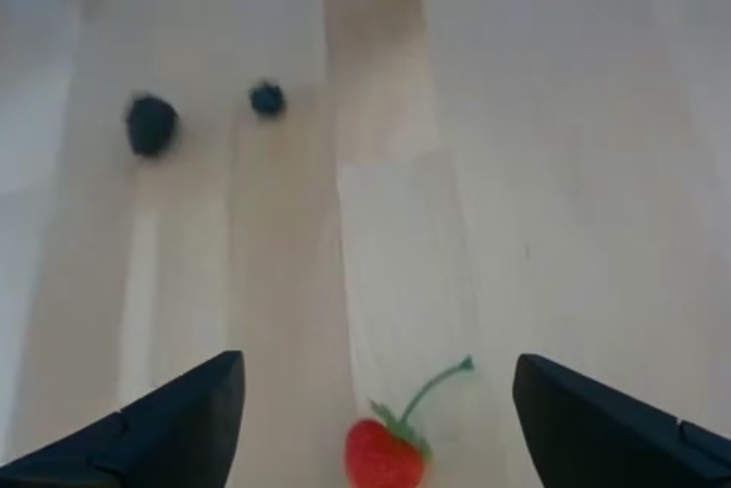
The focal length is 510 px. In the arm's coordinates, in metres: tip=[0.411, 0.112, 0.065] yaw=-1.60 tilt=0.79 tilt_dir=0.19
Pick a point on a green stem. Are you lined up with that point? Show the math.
Green stem: pixel (413, 404)
Going straight down, the gripper lands at: (413, 427)
Gap right in the picture ≈ 0.001 m
Gap up in the picture ≈ 0.008 m
Picture right, in the arm's axes = (cos(yaw), sin(yaw)) = (cos(-1.60), sin(-1.60)) = (-0.029, -1.000)
Picture up, in the arm's axes = (-sin(yaw), cos(yaw)) = (1.000, -0.029)
Move = gap right × picture right + gap up × picture up = 0.001 × (-0.029, -1.000) + 0.008 × (1.000, -0.029) = (0.008, -0.001) m
Goal = tip + move = (0.411, 0.112) + (0.008, -0.001) = (0.419, 0.111) m
Distance to move = √(0.008² + (-0.001)²) = 0.008 m
Lined up (within 0.02 m)? 0.008 < 0.02, so yes
